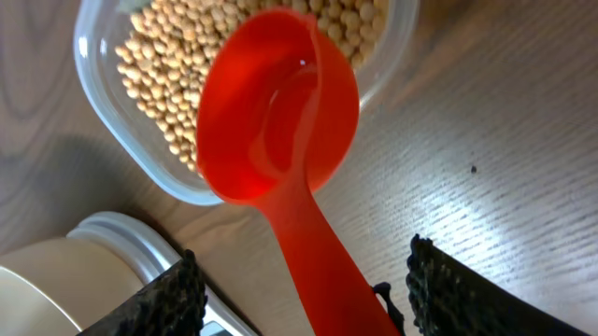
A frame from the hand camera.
How do the surface at column 42, row 85 and the surface at column 497, row 177 compare, which is closer to the camera?
the surface at column 497, row 177

How much farther from the viewer is the surface at column 368, row 224 than the surface at column 429, row 74? (in cm)
4.9 centimeters

Need to know if the surface at column 104, row 65 is further from the camera than the surface at column 444, row 317. Return a boolean.
true

Give me the depth of the surface at column 172, row 69. (in cm)
16.7 centimeters

Taking depth into account, what's the distance between the surface at column 444, row 317 and the surface at column 172, row 69? (in cm)
16.7 centimeters

